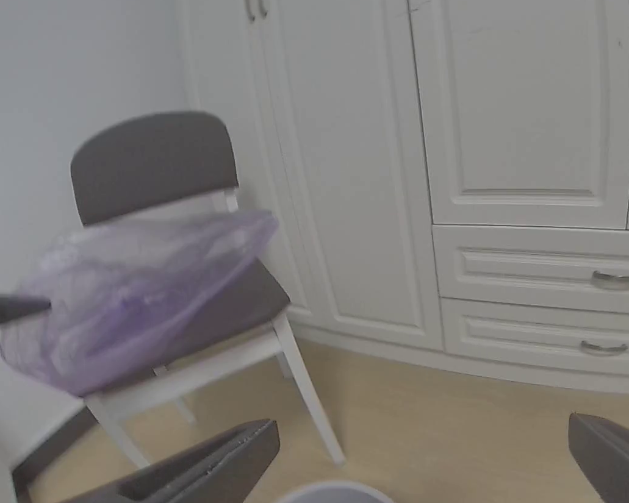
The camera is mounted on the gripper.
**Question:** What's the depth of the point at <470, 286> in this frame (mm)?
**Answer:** 644 millimetres.

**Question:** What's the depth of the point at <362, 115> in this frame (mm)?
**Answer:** 657 millimetres.

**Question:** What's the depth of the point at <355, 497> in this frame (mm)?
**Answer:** 367 millimetres.

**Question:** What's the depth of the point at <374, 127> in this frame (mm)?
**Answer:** 651 millimetres.

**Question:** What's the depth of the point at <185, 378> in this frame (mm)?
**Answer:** 482 millimetres.

